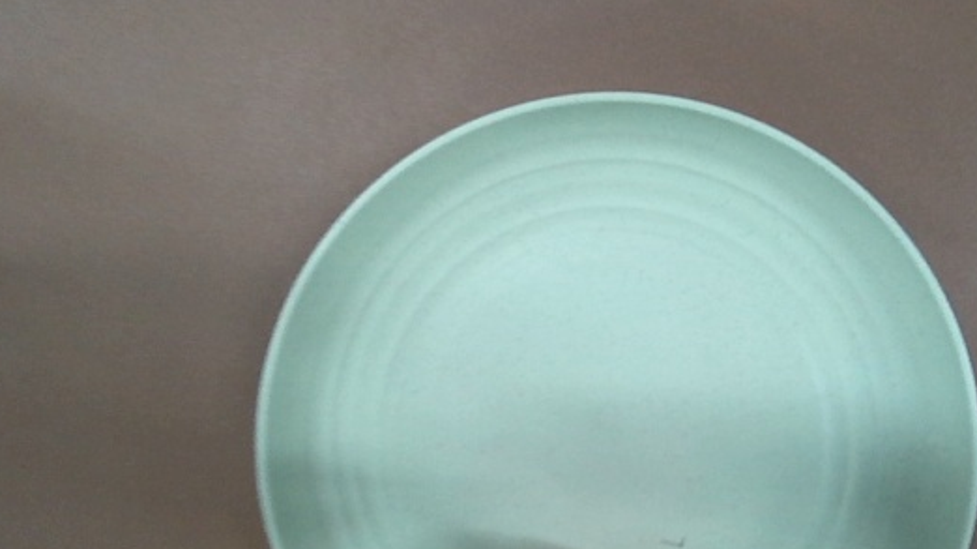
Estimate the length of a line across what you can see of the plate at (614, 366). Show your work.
Real span ≈ 22.4 cm
Edge pixels: (257, 461), (969, 364)
Span in pixels = √((969 - 257)² + (461 - 364)²) = 719 px
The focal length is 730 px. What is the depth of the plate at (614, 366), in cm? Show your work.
Depth = focal length × real span / span in pixels = 730 × 22.4 / 719 = 22.7 cm
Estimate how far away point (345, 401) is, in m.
0.247
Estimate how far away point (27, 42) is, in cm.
26.0
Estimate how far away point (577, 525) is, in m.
0.251
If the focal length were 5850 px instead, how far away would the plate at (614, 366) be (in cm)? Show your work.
Depth = focal length × real span / span in pixels = 5850 × 22.4 / 719 = 182.3 cm
